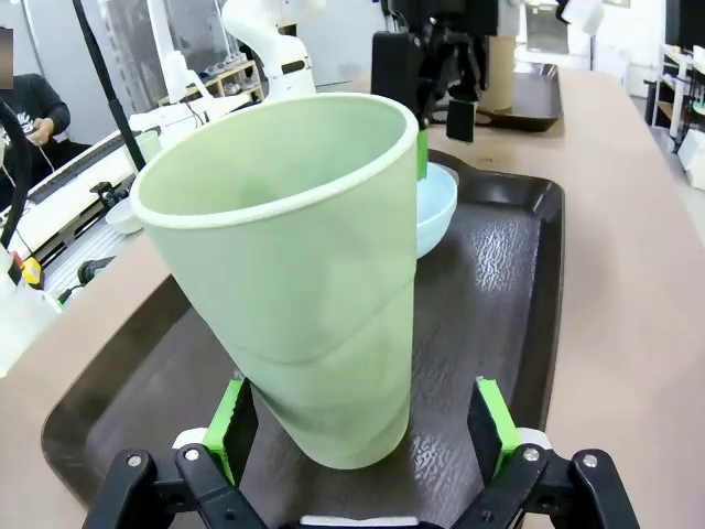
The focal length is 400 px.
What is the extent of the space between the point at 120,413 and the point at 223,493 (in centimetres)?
21.2

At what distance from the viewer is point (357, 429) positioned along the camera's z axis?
0.15 m

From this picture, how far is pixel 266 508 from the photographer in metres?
0.18

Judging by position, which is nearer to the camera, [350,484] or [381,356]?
[381,356]

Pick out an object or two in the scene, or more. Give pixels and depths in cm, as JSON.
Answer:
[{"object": "pale green cup", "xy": [286, 277], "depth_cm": 8.2}]

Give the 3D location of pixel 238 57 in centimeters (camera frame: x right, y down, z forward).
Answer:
(-109.4, -204.1, 325.0)

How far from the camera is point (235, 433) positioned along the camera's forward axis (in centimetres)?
11.2

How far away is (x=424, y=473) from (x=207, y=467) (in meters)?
0.13

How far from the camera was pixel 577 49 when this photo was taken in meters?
3.19

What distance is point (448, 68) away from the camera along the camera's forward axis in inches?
9.34

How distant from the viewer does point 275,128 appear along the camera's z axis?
12.6 centimetres

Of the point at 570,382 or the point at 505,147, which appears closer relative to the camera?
the point at 570,382

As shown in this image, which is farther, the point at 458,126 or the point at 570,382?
the point at 458,126

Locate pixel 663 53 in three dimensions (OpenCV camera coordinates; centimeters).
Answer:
(260.5, -188.2, 225.8)

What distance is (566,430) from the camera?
0.622ft

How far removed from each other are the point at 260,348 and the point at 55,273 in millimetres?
864

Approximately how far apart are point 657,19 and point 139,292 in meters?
4.68

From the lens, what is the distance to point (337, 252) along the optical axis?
0.273 ft
